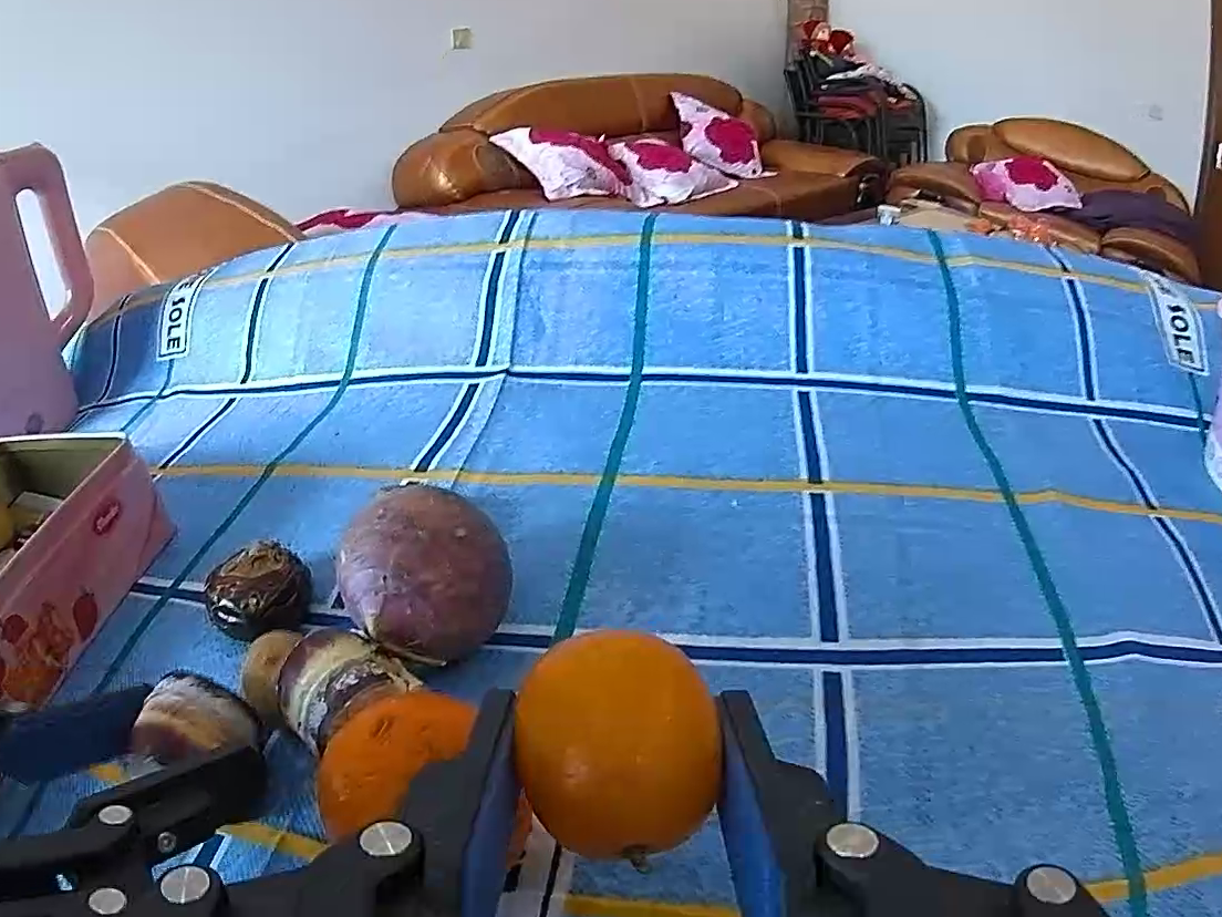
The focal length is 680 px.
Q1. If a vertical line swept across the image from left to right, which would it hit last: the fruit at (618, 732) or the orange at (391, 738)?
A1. the fruit

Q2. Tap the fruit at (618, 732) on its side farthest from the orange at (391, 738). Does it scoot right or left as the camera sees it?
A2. left

